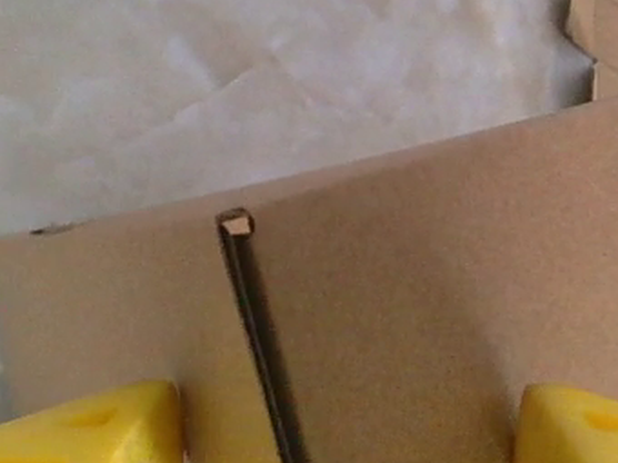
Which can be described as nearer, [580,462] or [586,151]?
[580,462]

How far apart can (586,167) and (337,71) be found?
21.1 centimetres

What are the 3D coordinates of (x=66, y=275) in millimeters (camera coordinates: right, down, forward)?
(-42, 7, 129)

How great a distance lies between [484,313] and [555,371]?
0.054 ft

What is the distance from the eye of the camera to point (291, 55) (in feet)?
0.950

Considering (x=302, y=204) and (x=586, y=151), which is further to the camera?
(x=586, y=151)

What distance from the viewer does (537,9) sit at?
409mm

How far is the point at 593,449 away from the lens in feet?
0.241

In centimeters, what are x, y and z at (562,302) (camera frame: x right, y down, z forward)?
(3.6, 1.0, 10.0)

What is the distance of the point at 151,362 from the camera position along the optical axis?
99 mm

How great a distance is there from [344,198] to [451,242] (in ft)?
0.056

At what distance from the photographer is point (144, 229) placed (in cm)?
9.1

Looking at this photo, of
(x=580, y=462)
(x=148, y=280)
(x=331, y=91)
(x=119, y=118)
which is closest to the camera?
(x=580, y=462)

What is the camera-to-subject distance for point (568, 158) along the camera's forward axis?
0.337 ft

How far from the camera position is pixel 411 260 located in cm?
8.5

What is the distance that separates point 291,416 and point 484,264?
0.033 metres

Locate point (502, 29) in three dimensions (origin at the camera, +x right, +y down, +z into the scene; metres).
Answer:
(0.108, -0.112, 0.385)

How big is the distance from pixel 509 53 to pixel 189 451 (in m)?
0.345

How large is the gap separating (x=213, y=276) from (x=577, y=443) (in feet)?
0.137

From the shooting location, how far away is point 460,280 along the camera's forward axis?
0.293 feet

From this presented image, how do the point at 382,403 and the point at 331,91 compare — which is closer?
the point at 382,403

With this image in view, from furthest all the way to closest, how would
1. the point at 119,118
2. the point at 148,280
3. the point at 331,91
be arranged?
1. the point at 331,91
2. the point at 119,118
3. the point at 148,280

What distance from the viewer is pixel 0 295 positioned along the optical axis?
194 millimetres
